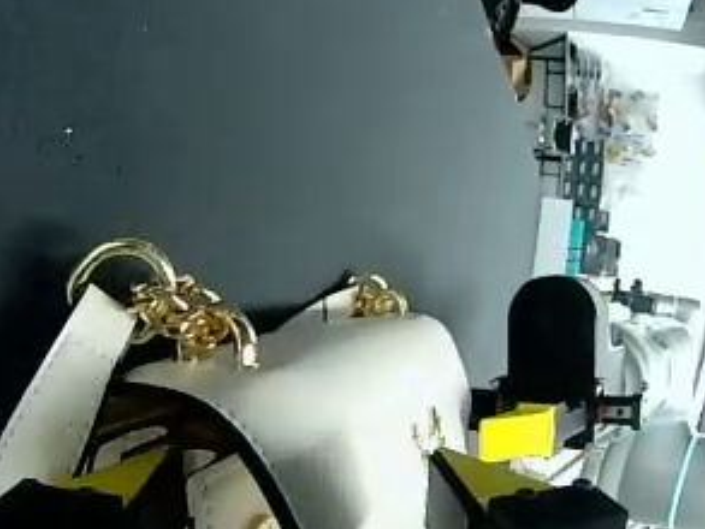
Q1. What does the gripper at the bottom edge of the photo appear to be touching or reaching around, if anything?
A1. Its yellow-tipped jaws are at a white handbag, though it isn't clear whether they have a firm hold on it.

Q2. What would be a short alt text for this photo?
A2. White handbag with gold chain at a robot gripper

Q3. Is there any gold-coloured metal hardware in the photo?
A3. Yes, there is.

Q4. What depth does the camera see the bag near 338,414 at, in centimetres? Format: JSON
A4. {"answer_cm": 14}

